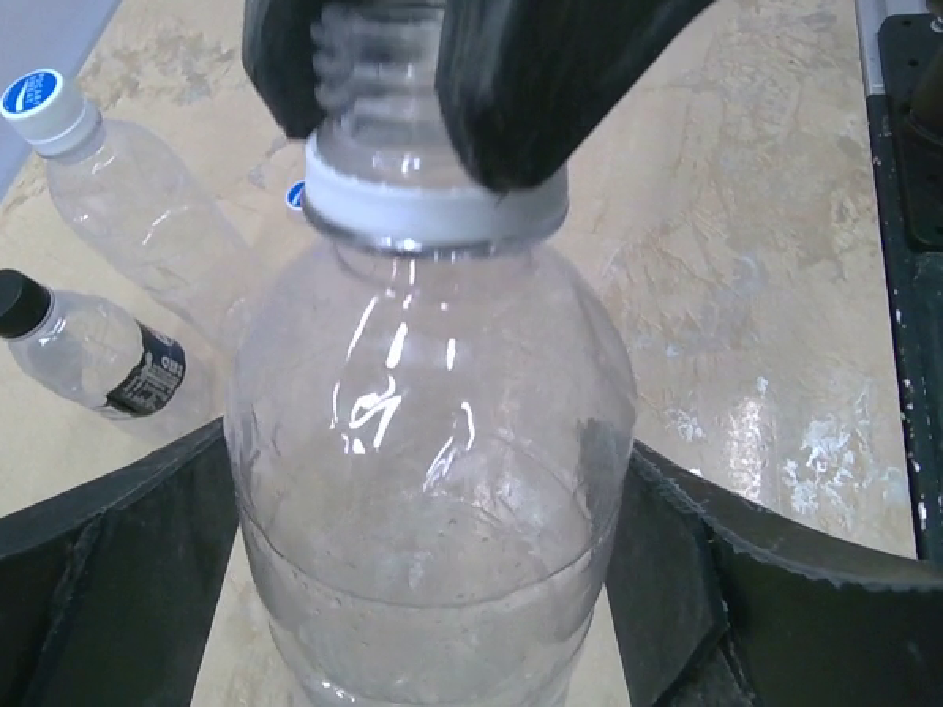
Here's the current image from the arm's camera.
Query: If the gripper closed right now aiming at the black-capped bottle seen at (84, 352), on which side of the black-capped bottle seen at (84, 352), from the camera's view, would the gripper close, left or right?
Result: right
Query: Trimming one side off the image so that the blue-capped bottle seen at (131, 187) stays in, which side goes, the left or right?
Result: right
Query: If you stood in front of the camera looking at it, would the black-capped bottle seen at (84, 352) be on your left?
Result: no
